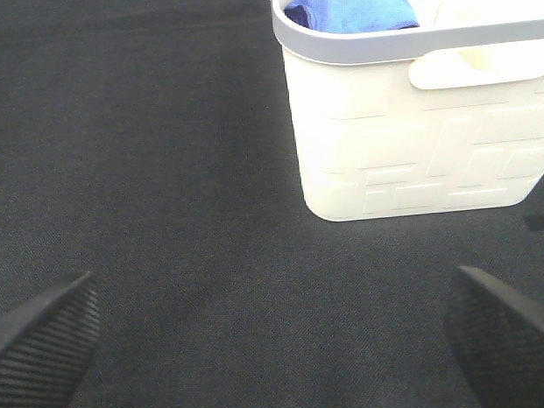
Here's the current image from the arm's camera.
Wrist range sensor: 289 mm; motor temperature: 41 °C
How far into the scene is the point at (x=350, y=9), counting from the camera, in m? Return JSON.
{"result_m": 0.459}
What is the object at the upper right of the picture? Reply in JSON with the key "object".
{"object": "plastic basket"}
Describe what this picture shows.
A cream plastic basket with a grey rim and blue fabric inside sits on a black surface, with dark ribbed gripper fingers at the lower left and right edges.
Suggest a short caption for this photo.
Plastic basket on a dark surface
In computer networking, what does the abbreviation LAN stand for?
Local area network
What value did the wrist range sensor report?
289 mm
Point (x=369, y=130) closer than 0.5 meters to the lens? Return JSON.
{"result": true}
